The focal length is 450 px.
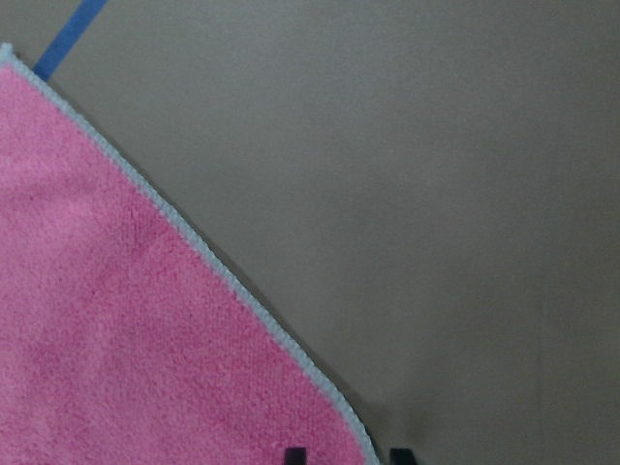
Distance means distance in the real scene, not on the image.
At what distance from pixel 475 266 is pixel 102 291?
152mm

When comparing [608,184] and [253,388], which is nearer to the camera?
[608,184]

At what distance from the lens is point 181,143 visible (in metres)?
0.18

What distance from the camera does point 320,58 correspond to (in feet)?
0.56

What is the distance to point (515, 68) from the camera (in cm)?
15.4

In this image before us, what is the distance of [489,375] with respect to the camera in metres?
0.16

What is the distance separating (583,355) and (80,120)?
0.22 m

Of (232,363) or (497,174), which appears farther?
(232,363)

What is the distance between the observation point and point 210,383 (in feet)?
0.59

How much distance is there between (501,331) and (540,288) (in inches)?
0.78

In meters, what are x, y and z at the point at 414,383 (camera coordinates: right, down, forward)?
(0.038, 0.055, 0.162)

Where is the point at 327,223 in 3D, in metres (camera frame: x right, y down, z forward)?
(0.007, -0.003, 0.170)

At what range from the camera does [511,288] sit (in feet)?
0.51

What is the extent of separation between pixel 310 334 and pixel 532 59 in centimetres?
12.6

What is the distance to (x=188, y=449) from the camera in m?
0.18

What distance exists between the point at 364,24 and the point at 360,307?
10.6 cm

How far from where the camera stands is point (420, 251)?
162mm

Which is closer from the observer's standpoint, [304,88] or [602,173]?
[602,173]

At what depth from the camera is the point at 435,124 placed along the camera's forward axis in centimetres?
16.1

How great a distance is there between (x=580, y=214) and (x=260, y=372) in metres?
0.13

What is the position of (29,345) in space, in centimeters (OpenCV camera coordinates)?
(-12.6, 5.1, 20.0)
